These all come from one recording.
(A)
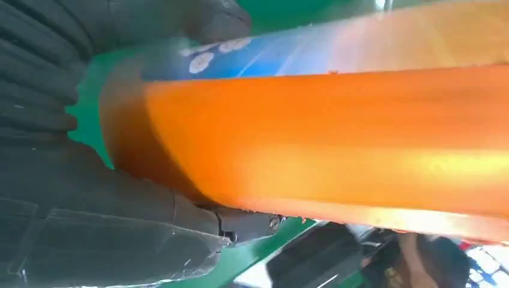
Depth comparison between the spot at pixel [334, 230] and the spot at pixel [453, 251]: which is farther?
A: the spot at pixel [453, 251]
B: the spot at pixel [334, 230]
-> A: the spot at pixel [453, 251]
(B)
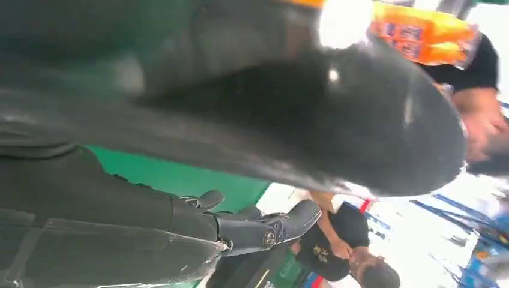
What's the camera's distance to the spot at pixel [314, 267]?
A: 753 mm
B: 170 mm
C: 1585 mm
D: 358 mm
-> C: 1585 mm
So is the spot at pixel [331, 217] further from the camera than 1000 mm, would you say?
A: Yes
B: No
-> A: Yes
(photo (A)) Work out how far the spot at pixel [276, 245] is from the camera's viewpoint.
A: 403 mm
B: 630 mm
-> B: 630 mm
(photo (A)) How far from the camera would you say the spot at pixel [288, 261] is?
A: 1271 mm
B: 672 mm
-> B: 672 mm
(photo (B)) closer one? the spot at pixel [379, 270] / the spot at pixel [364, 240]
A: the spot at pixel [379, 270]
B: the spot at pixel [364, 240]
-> A: the spot at pixel [379, 270]
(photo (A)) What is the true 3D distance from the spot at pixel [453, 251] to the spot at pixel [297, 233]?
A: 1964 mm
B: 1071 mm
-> B: 1071 mm
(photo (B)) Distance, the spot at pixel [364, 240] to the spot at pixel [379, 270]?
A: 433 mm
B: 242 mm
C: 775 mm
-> B: 242 mm
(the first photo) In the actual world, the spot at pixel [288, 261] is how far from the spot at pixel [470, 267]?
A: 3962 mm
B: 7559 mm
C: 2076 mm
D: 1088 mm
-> D: 1088 mm
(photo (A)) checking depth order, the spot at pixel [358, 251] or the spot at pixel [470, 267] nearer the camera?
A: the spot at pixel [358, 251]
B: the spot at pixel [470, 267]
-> A: the spot at pixel [358, 251]
